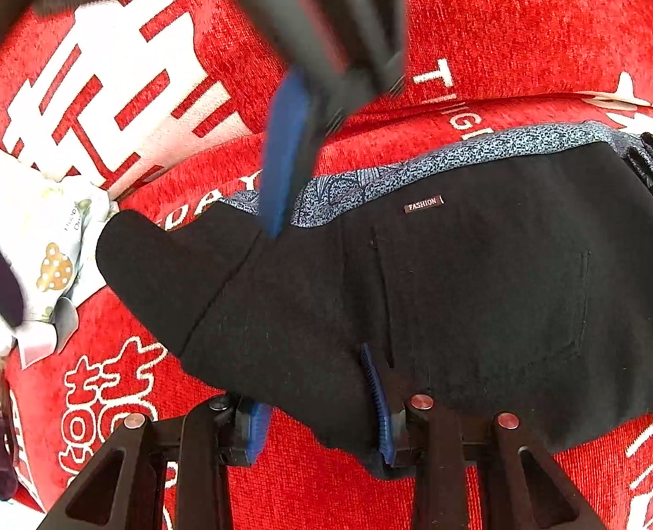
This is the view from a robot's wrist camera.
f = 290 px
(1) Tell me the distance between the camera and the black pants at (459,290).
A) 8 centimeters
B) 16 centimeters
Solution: B) 16 centimeters
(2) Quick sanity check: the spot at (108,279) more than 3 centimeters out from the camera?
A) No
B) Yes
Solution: B) Yes
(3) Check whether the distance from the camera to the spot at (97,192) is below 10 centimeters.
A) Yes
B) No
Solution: B) No
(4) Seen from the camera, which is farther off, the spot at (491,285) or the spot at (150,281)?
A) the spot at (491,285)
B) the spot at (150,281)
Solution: A) the spot at (491,285)
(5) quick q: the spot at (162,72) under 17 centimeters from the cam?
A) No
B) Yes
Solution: A) No
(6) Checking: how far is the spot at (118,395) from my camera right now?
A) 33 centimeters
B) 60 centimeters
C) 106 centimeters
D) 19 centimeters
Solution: D) 19 centimeters
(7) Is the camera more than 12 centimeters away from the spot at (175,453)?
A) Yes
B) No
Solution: B) No
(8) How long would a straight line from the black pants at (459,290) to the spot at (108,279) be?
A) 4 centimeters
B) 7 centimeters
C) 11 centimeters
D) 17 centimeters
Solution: D) 17 centimeters
